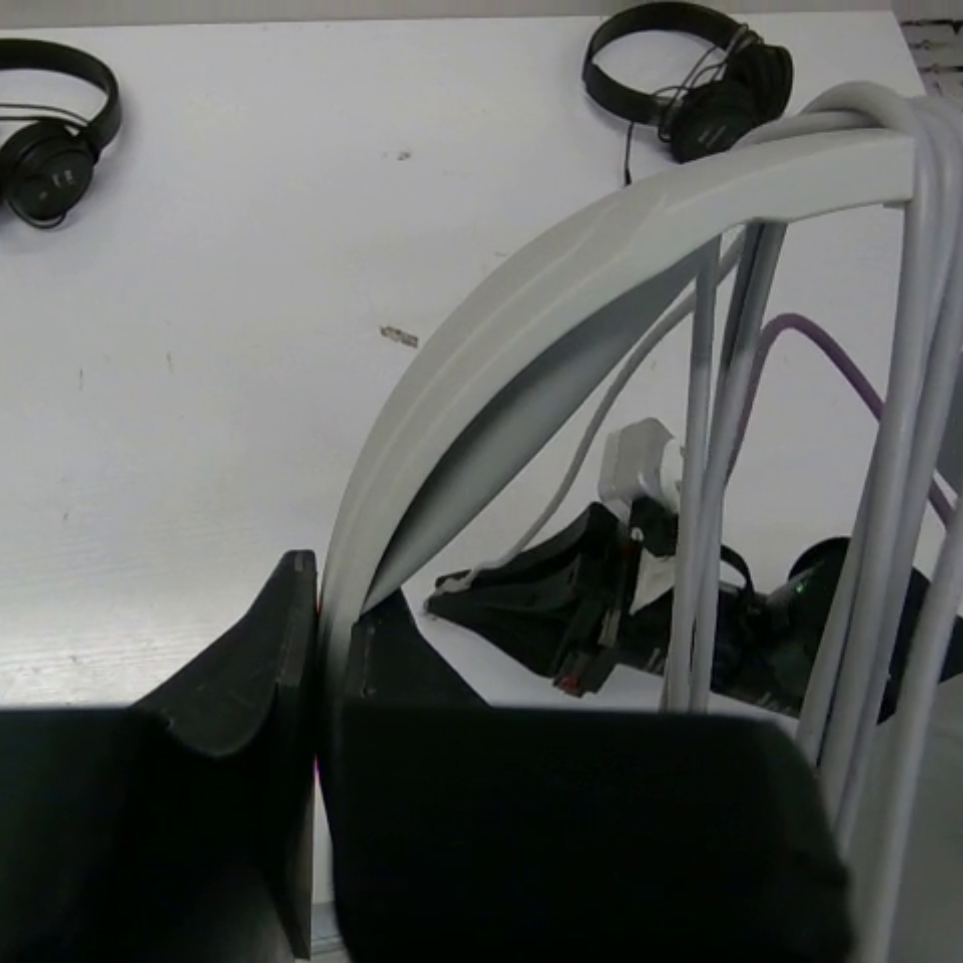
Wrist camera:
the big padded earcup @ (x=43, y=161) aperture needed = 6.7 centimeters
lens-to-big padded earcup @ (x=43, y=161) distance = 55.5 centimeters
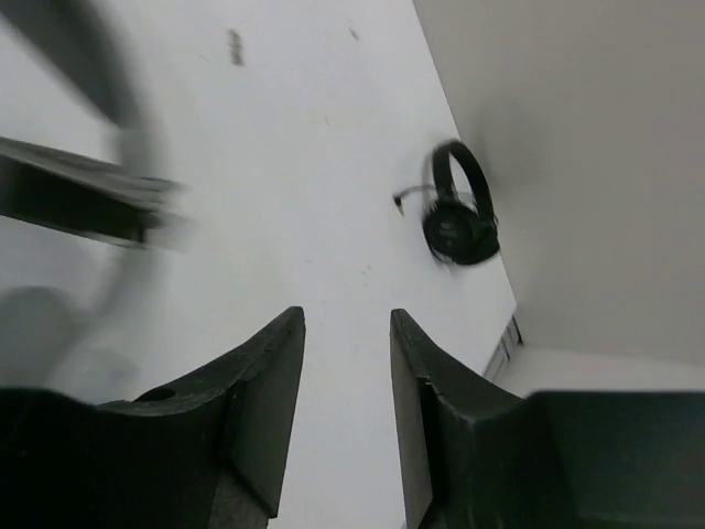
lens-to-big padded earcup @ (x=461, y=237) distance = 55.5 centimeters
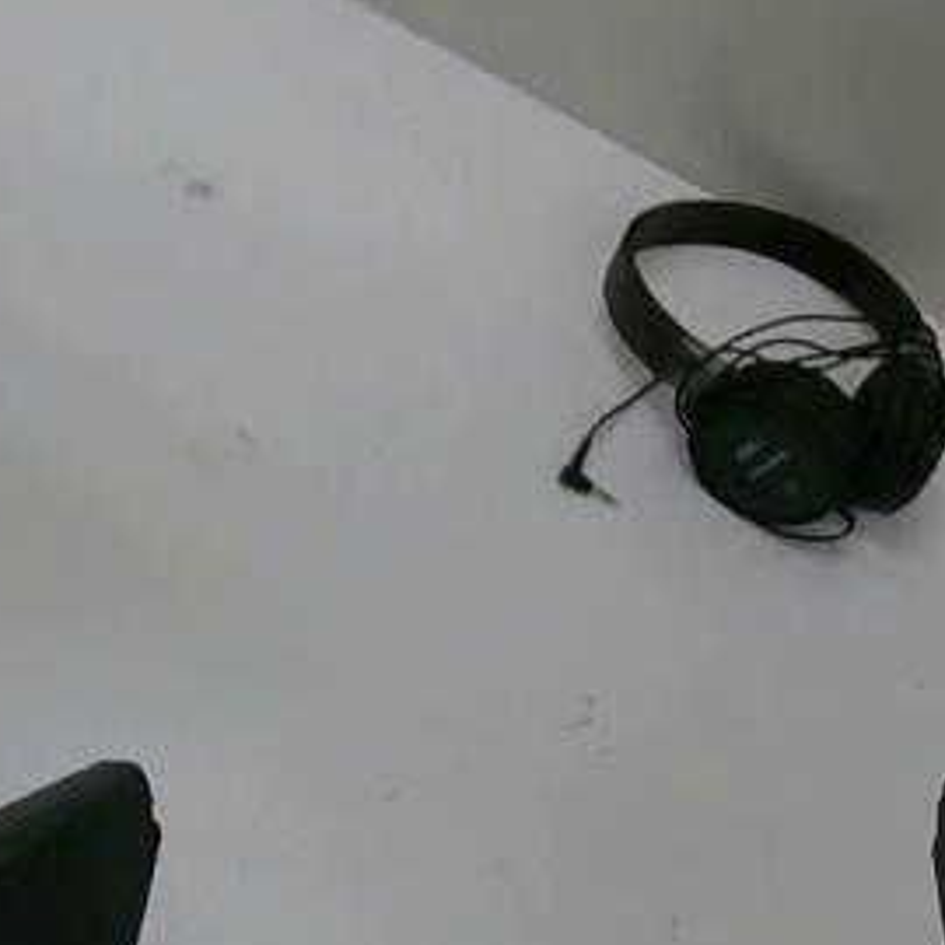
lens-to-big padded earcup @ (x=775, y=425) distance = 56.5 centimeters
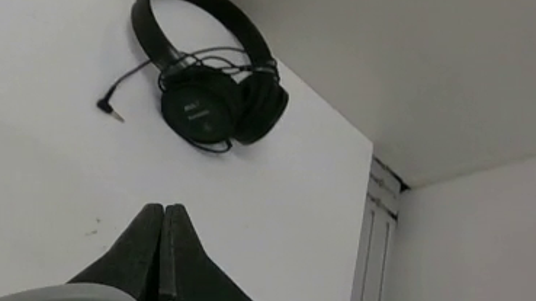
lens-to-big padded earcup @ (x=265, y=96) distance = 51.0 centimeters
